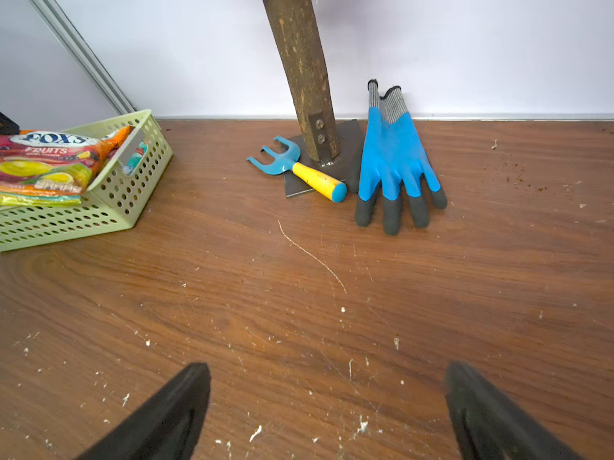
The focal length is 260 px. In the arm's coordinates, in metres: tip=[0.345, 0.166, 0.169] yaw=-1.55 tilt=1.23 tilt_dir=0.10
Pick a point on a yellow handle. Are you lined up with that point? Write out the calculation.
Yellow handle: at (298, 168)
Spot straight below the gripper: (357, 439)
Gap right in the image ≈ -0.053 m
Gap up in the image ≈ 0.302 m
Image right, in the arm's axes = (cos(yaw), sin(yaw)) = (cos(-1.55), sin(-1.55)) = (0.021, -1.000)
Image up, in the arm's axes = (-sin(yaw), cos(yaw)) = (1.000, 0.021)
Move = gap right × image right + gap up × image up = -0.053 × (0.021, -1.000) + 0.302 × (1.000, 0.021) = (0.301, 0.059) m
Goal = tip + move = (0.345, 0.166) + (0.301, 0.059) = (0.646, 0.225) m
Distance to move = √(0.301² + 0.059²) = 0.307 m
Lined up (within 0.02 m)? 0.307 ≥ 0.02, so no
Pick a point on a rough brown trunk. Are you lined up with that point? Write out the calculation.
Rough brown trunk: at (307, 71)
Spot straight below the gripper: (357, 439)
Gap right in the image ≈ -0.011 m
Gap up in the image ≈ 0.315 m
Image right, in the arm's axes = (cos(yaw), sin(yaw)) = (cos(-1.55), sin(-1.55)) = (0.021, -1.000)
Image up, in the arm's axes = (-sin(yaw), cos(yaw)) = (1.000, 0.021)
Move = gap right × image right + gap up × image up = -0.011 × (0.021, -1.000) + 0.315 × (1.000, 0.021) = (0.315, 0.018) m
Goal = tip + move = (0.345, 0.166) + (0.315, 0.018) = (0.660, 0.184) m
Distance to move = √(0.315² + 0.018²) = 0.316 m
Lined up (within 0.02 m)? 0.316 ≥ 0.02, so no
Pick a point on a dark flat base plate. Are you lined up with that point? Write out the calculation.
Dark flat base plate: at (348, 138)
Spot straight below the gripper: (357, 439)
Gap right in the image ≈ 0.027 m (as if seen from straight overhead; perspective puts the point's pixel left of the landing spot)
Gap up in the image ≈ 0.373 m
Image right, in the arm's axes = (cos(yaw), sin(yaw)) = (cos(-1.55), sin(-1.55)) = (0.021, -1.000)
Image up, in the arm's axes = (-sin(yaw), cos(yaw)) = (1.000, 0.021)
Move = gap right × image right + gap up × image up = 0.027 × (0.021, -1.000) + 0.373 × (1.000, 0.021) = (0.374, -0.019) m
Goal = tip + move = (0.345, 0.166) + (0.374, -0.019) = (0.719, 0.147) m
Distance to move = √(0.374² + (-0.019)²) = 0.374 m
Lined up (within 0.02 m)? 0.374 ≥ 0.02, so no
